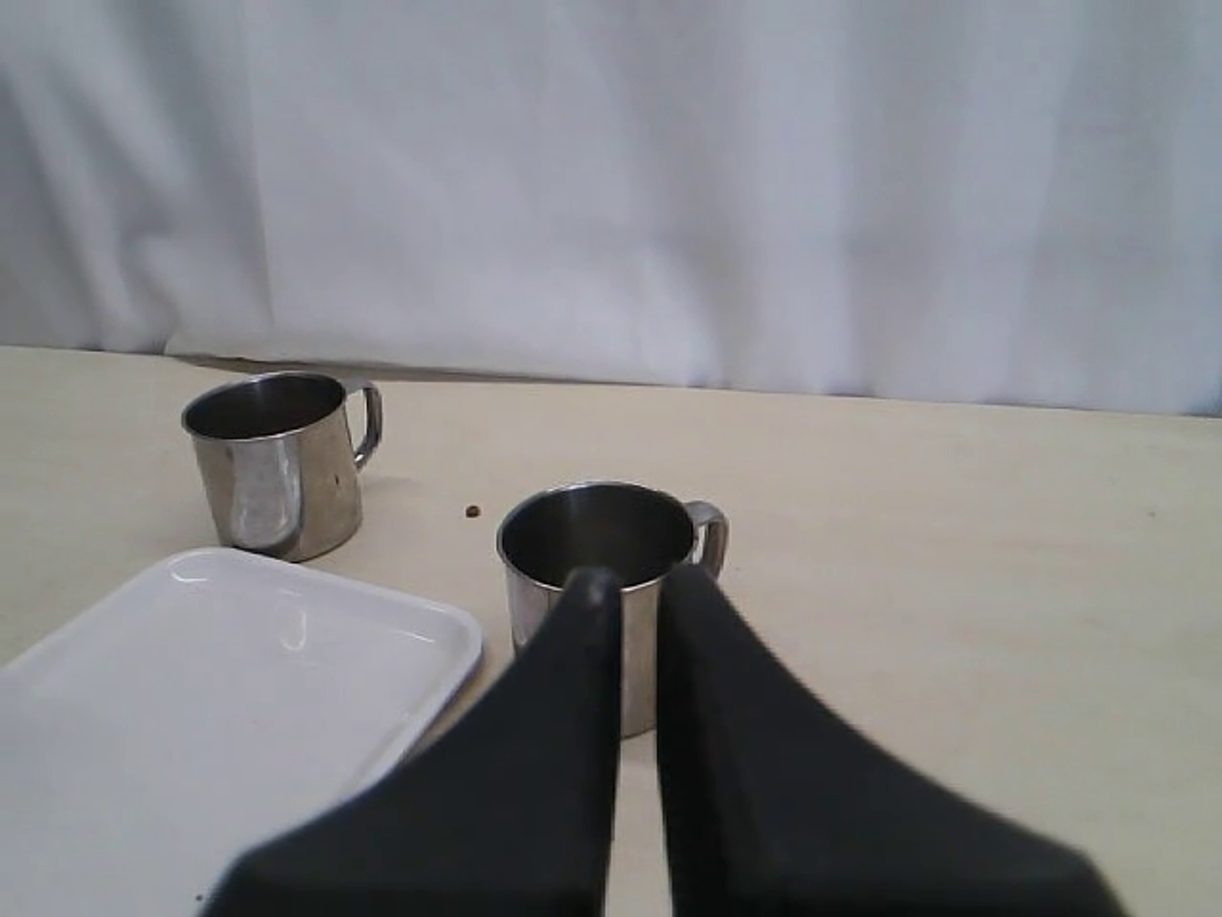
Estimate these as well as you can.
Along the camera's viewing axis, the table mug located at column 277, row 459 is 49.8 centimetres out.
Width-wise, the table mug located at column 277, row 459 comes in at 8.7 centimetres.
